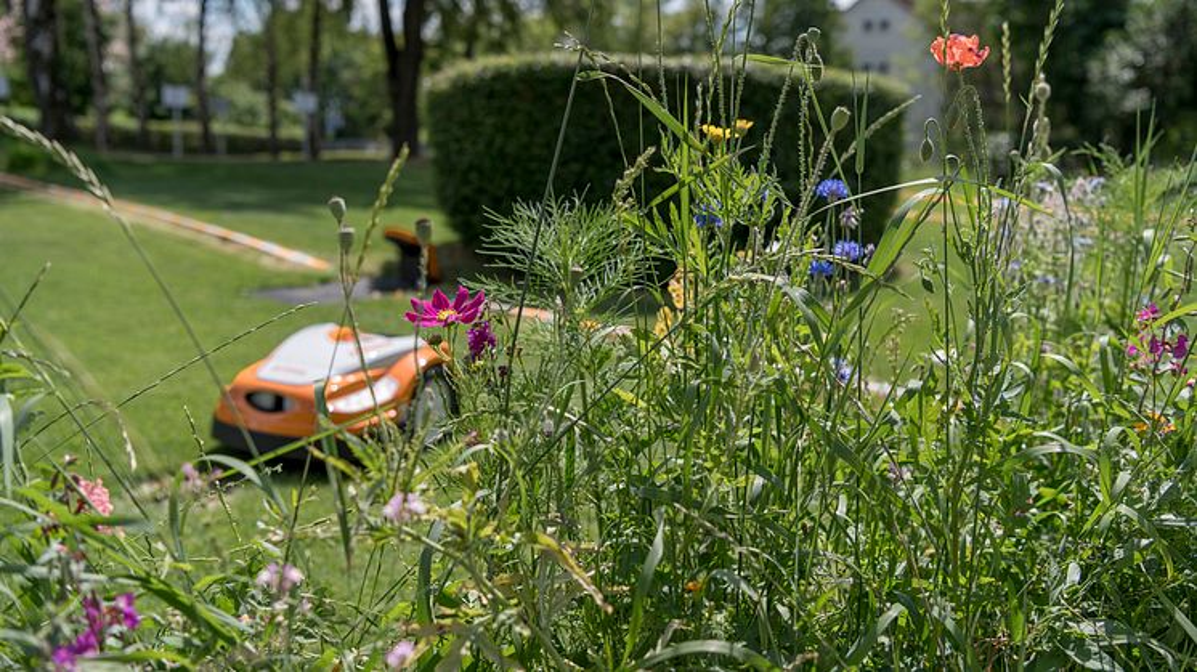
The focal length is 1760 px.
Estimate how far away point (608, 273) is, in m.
2.496
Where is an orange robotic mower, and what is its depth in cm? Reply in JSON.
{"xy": [344, 384], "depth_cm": 392.7}
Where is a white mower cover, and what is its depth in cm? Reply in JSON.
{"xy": [329, 355], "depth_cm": 419.9}
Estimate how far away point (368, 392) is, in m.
3.946
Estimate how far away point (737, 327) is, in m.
2.416
